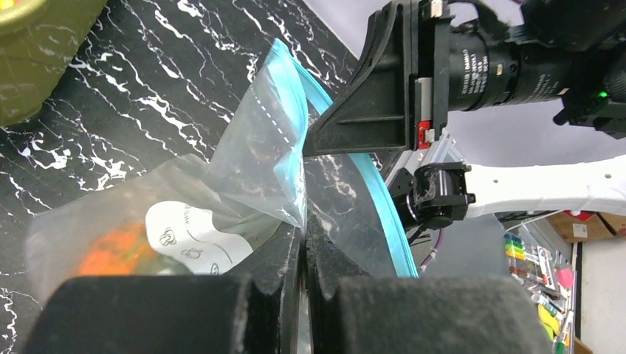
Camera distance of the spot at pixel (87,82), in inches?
15.0 inches from the camera.

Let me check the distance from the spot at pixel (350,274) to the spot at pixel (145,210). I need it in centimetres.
About 34.4 centimetres apart.

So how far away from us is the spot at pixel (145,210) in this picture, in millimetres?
I'd estimate 362 millimetres.

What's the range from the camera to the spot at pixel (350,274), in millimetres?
79 millimetres, roughly.

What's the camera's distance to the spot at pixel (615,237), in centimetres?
231.4 centimetres, roughly.

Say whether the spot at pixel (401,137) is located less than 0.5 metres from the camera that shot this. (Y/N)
Y

